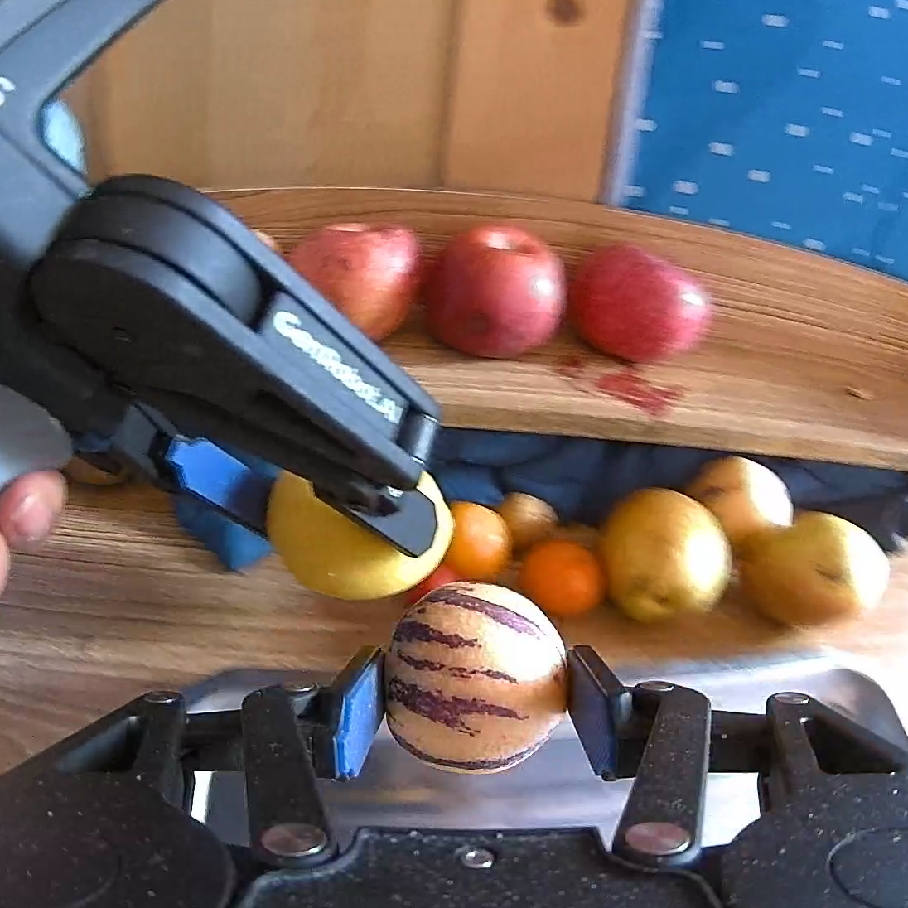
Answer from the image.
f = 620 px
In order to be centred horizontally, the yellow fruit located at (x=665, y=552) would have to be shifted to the left.
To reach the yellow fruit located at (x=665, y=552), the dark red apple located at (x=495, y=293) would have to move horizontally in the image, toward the right.
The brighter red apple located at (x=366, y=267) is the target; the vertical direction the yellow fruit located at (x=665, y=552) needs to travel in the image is up.
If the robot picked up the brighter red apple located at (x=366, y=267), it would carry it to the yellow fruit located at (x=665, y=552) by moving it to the right in the frame.
